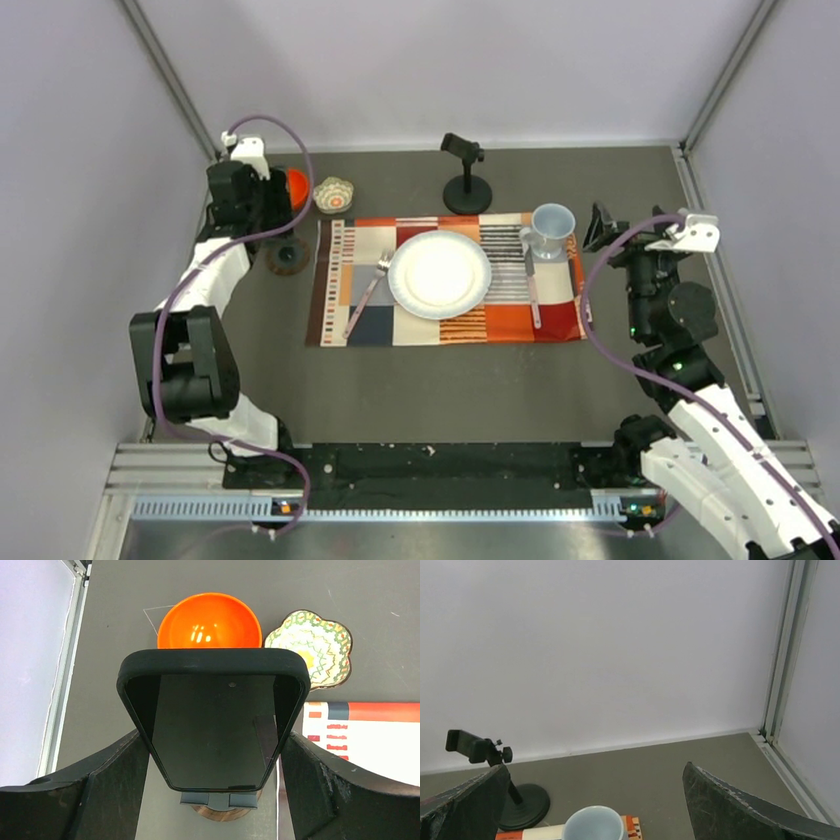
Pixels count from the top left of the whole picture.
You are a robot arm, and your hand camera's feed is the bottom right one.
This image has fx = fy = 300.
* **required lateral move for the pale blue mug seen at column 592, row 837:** left
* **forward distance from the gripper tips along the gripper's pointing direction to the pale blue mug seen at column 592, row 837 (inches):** 3.2
